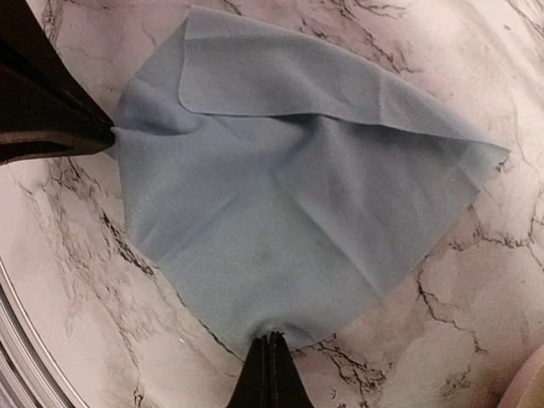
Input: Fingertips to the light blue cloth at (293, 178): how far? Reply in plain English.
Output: The light blue cloth at (293, 178) lies roughly 2.4 in from the fingertips.
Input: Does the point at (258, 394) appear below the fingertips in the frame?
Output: Yes.
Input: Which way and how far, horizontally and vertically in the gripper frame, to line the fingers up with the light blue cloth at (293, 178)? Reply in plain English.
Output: To center the light blue cloth at (293, 178) on the tool axis, the gripper moves 0.3 in right and 2.1 in up.
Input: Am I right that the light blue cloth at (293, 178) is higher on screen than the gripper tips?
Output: Yes.
